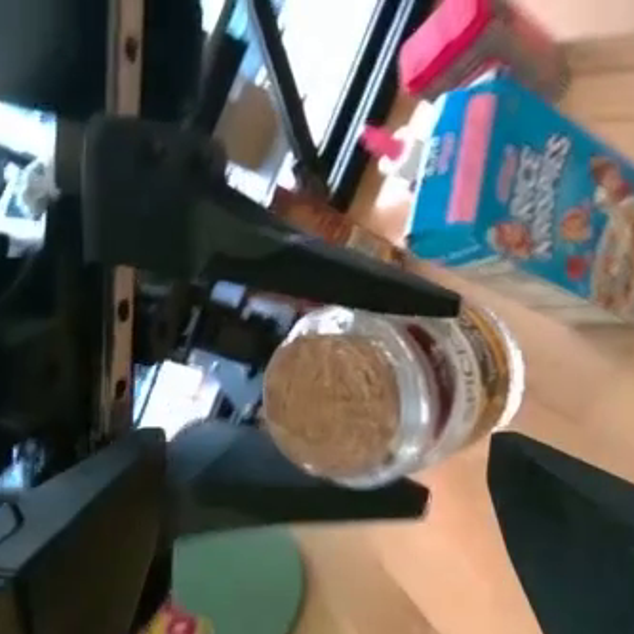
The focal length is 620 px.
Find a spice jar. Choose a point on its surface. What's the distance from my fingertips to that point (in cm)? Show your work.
Where the fingertips would meet: pixel (325, 456), depth ≈ 11.0 cm
Spice jar: pixel (391, 387), depth ≈ 12.0 cm
Forward = object depth - fingertip depth = 12.0 - 11.0 = 1.0 cm
Right of the fingertips ≈ 1.4 cm
Down from the fingertips ≈ -1.2 cm
Straight-line distance = √(forward² + right² + down²) = √(1.0² + 1.4² + (-1.2)²) = 2.1 cm
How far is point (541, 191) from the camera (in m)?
0.260
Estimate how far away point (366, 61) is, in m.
0.557
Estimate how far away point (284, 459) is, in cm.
15.1
